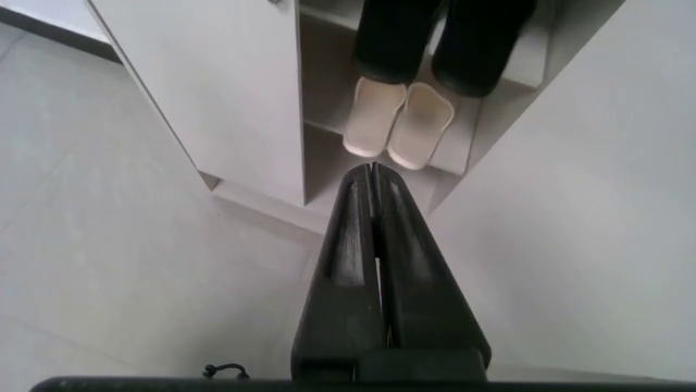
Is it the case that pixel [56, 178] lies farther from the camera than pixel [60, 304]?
yes

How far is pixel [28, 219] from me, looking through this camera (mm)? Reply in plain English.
Looks like 941 millimetres.

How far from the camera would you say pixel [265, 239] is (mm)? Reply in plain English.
I'd say 927 millimetres.

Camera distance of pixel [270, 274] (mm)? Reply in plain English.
It's roughly 910 millimetres from the lens.

